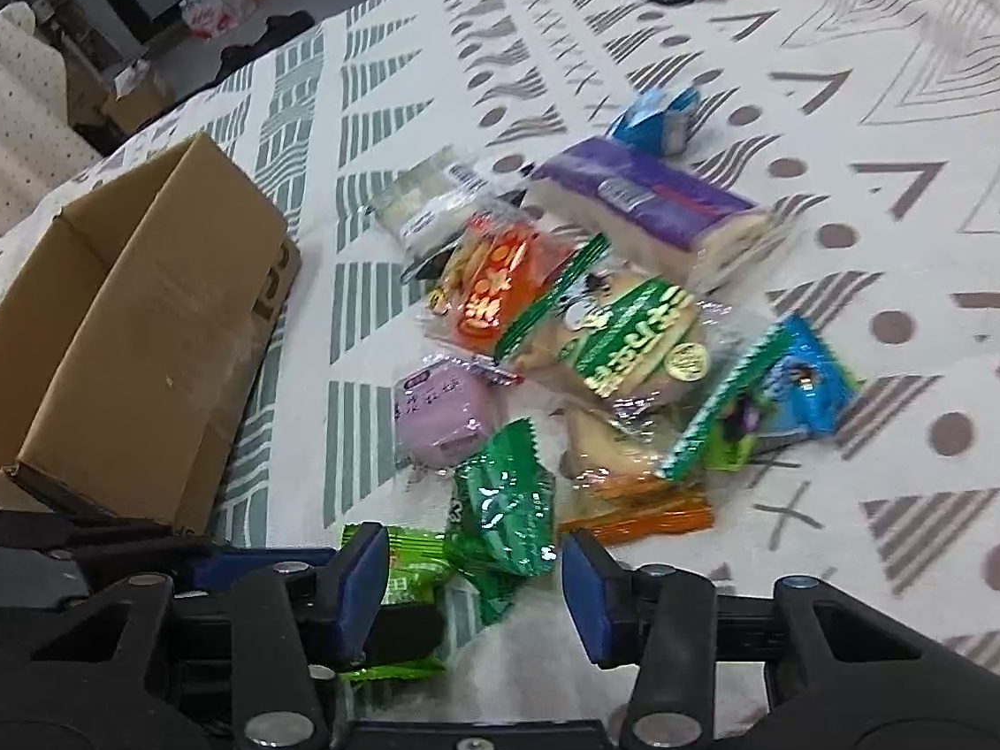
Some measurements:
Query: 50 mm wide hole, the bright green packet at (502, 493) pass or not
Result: Yes.
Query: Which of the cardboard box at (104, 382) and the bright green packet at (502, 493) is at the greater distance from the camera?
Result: The cardboard box.
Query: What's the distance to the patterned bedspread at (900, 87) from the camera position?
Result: 258 mm.
